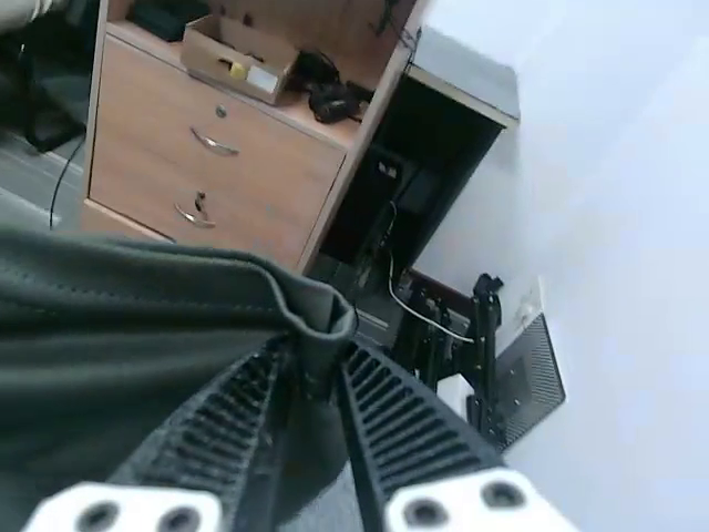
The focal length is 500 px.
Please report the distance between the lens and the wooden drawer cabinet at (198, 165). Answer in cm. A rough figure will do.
96 centimetres.
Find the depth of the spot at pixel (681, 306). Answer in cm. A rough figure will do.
81 centimetres.
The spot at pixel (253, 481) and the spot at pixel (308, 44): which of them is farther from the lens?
The spot at pixel (308, 44).
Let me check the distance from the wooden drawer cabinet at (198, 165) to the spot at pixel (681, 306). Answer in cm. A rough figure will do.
87 centimetres.
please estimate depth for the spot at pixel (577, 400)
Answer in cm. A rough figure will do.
94 centimetres.
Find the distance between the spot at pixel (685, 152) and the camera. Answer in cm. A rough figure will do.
100 centimetres.
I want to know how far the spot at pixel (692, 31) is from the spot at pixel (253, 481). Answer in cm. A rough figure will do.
142 centimetres.
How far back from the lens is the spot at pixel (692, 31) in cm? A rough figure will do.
112 centimetres.
